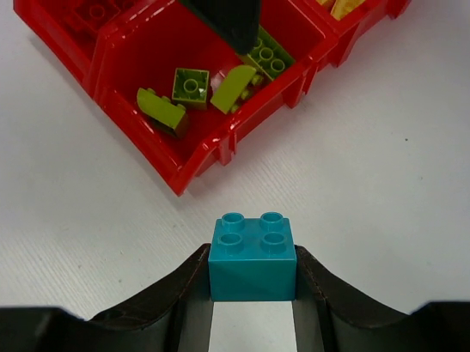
Find the cyan lego at (253, 252) in the image. Is the tray at (182, 176) to the right or left of it?
Answer:
left
Along the camera's depth axis, is the tray at (182, 176) closer or farther than the cyan lego at (253, 252)?
Answer:
farther
From what you can see on screen, is the tray at (182, 176) up or down from the cyan lego at (253, 252)?
Answer:
up
Is the cyan lego at (253, 252) narrow enough for a parallel gripper with a 0.07 m stroke? Yes or no?
Answer:
yes
